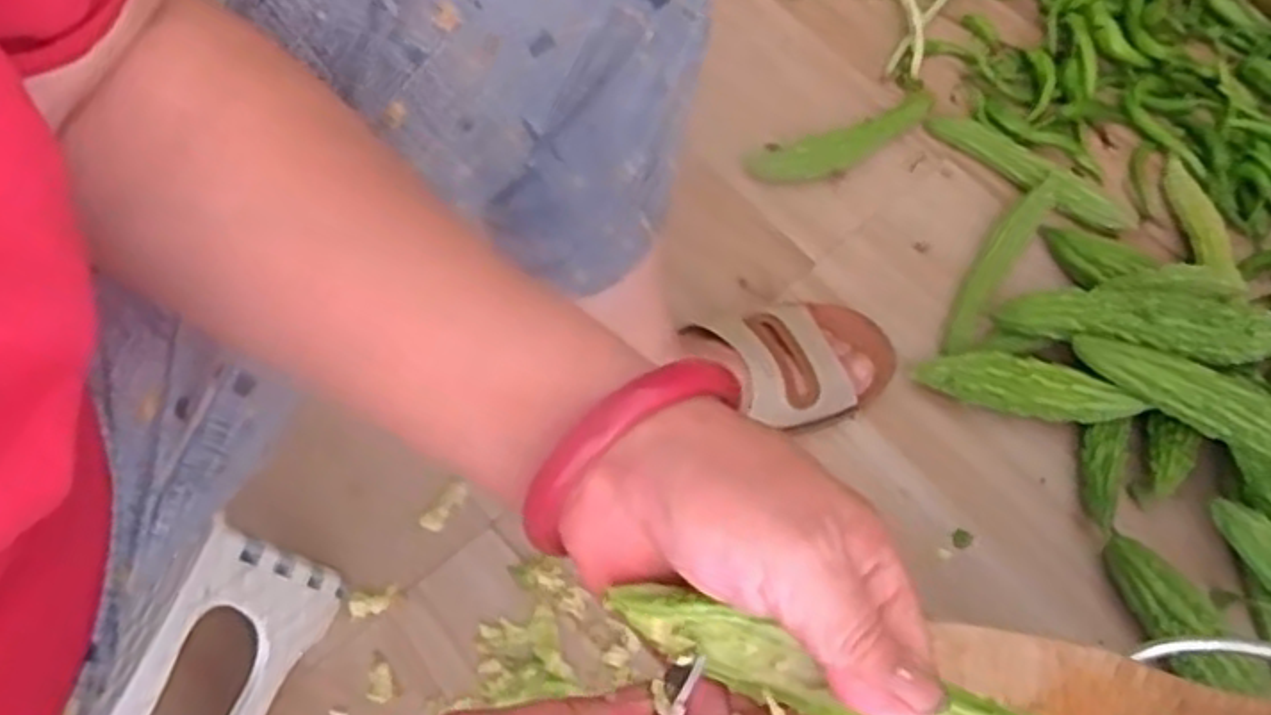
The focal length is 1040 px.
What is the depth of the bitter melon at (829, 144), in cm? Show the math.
Edges: (745, 170), (932, 101)
Actual span ≈ 15.8 cm
Apparent span = sqrt((932 - 745)^2 + (170 - 101)^2) = 199 px
Distance from the camera = focal length * actual span / apparent span = 1040 * 15.8 / 199 = 82.6 cm
